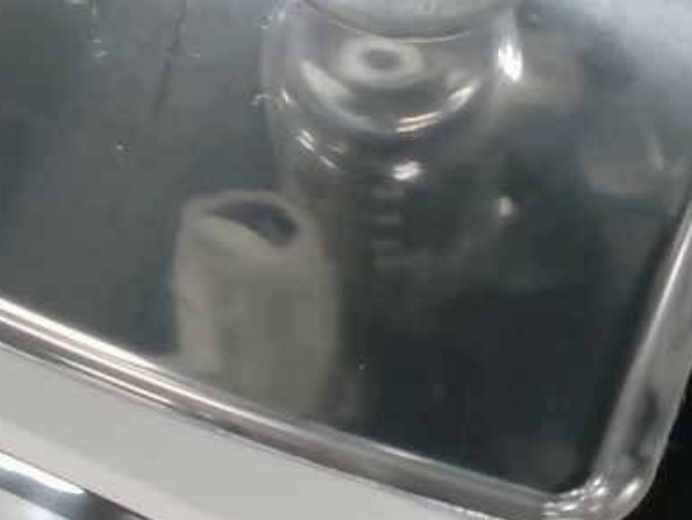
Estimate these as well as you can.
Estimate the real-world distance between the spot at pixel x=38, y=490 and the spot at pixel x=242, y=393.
4.4 centimeters.
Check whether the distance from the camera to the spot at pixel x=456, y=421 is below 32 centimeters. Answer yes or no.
Yes.
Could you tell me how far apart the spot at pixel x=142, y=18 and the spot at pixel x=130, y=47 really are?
0.6 centimeters.
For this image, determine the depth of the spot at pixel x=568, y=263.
17.5 centimeters.
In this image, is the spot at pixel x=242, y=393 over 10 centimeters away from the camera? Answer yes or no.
Yes.
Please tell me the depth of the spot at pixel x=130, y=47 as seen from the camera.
18.5 centimeters.
